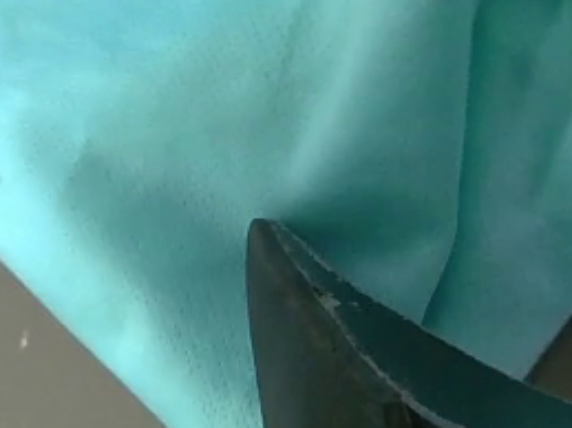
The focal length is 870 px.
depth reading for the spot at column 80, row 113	15.8 centimeters.
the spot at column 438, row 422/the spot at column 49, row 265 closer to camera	The spot at column 438, row 422.
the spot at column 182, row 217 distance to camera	15.2 centimeters.
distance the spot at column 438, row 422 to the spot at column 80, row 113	10.4 centimeters.
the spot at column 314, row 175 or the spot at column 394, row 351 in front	The spot at column 394, row 351.
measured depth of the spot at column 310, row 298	11.0 centimeters.
